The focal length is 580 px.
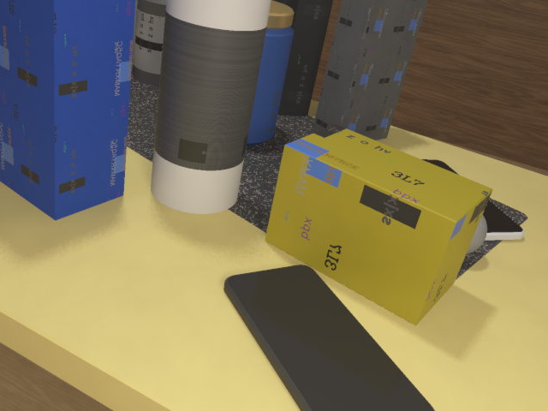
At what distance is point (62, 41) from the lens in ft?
1.214

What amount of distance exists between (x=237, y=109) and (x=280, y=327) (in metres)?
0.172

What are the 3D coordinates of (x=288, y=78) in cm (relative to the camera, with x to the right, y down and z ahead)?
(1.8, -14.9, 68.6)

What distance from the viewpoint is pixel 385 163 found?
0.418 m

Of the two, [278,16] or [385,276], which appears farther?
[278,16]

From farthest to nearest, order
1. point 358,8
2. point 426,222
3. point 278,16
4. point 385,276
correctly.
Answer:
point 358,8 → point 278,16 → point 385,276 → point 426,222

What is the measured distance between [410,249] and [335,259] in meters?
0.060

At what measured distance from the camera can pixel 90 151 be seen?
0.429 m

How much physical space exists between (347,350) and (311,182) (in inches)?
4.76

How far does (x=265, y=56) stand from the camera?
56.0 centimetres

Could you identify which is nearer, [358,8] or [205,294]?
[205,294]

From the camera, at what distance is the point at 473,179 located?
0.642 meters

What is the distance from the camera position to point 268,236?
45.4 cm

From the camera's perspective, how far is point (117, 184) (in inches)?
18.41

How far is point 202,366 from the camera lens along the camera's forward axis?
33.3 centimetres

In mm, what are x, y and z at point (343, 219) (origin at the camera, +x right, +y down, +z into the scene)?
(48, 10, 408)

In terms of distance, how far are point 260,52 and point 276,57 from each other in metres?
0.133
